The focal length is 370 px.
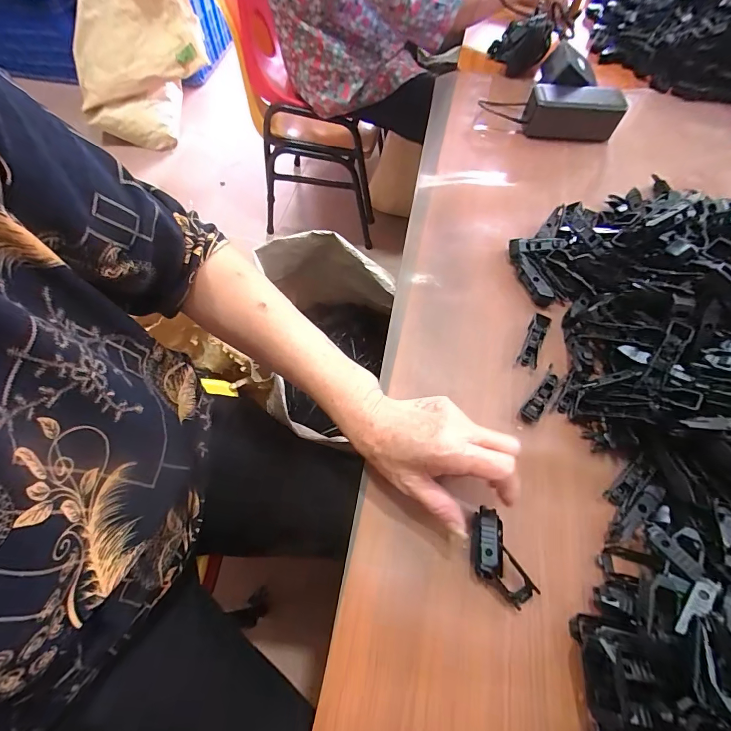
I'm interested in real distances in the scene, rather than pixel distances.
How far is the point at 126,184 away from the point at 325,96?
0.782 m

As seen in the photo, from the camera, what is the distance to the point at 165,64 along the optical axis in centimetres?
129.5

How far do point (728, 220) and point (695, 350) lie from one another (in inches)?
5.99

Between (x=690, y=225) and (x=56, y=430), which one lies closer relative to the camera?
(x=56, y=430)

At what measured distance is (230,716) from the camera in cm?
36.2

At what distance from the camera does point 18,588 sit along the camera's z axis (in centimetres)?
21.8

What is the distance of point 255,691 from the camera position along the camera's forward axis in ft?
1.250

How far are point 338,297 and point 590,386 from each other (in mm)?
454

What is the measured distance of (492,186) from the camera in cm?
52.8

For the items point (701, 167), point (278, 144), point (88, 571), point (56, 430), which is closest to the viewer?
point (56, 430)

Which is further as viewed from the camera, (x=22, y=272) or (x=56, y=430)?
(x=56, y=430)

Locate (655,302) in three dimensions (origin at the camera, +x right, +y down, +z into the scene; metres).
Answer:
(0.278, -0.061, 0.357)

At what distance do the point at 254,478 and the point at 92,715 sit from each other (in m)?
0.216

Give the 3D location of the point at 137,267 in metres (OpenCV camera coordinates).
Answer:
(-0.164, -0.071, 0.261)

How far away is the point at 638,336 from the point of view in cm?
35.9

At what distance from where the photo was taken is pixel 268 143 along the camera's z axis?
1.014 meters

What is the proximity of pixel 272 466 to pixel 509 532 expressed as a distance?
252 millimetres

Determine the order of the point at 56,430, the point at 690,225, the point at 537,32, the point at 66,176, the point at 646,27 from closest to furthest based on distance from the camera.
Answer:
the point at 66,176
the point at 56,430
the point at 690,225
the point at 537,32
the point at 646,27

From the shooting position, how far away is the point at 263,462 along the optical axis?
0.421m

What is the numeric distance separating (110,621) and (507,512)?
344 mm

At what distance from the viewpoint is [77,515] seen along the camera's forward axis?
9.99 inches

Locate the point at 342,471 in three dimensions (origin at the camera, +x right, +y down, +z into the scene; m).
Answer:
(-0.028, 0.126, 0.443)

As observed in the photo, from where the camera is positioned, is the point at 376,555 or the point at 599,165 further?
the point at 599,165
